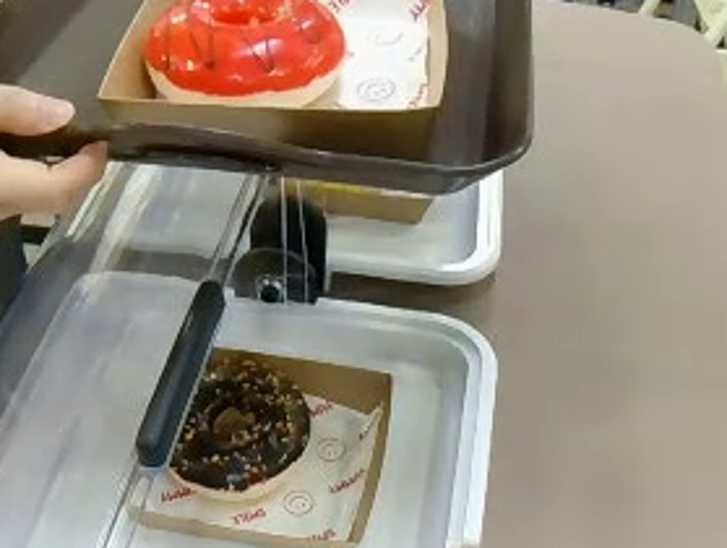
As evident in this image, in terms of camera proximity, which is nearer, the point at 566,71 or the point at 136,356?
the point at 136,356

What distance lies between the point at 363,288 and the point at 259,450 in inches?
7.33

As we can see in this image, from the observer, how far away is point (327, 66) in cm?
44.8

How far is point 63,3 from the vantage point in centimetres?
54.7

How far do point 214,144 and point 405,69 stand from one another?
0.369ft

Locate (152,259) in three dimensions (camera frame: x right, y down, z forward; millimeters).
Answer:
(-152, -12, 672)

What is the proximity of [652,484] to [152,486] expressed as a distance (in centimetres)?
31.2

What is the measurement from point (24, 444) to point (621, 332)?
1.385ft

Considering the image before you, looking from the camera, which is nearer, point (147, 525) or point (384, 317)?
point (147, 525)

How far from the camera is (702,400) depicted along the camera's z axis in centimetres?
63.1

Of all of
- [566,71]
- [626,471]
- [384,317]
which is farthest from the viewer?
[566,71]

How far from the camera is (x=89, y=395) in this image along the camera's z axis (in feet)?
1.909

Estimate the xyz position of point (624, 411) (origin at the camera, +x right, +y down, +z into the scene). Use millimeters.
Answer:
(178, 89, 621)

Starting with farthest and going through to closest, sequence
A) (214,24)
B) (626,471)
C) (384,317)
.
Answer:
(384,317), (626,471), (214,24)

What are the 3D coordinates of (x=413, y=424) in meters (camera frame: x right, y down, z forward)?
(0.032, 0.094, 0.591)

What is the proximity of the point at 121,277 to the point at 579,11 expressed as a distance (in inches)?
26.84

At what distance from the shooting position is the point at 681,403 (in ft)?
2.066

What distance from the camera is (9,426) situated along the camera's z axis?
553 mm

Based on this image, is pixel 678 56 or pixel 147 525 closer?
pixel 147 525

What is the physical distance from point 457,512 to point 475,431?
0.063 meters

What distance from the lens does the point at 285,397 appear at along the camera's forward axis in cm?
56.5

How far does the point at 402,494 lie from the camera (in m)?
0.552

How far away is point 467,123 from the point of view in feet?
1.495
